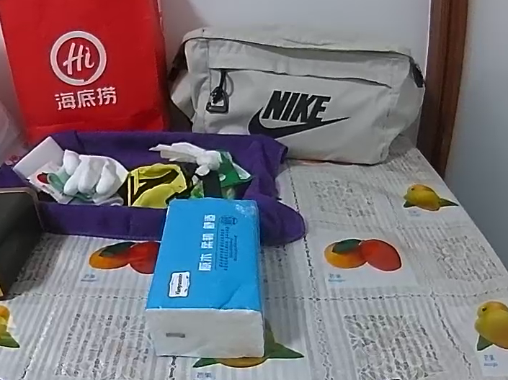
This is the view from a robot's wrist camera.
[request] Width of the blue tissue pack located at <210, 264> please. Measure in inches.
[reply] 3.4 inches
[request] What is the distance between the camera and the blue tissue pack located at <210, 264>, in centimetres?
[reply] 35.4 centimetres
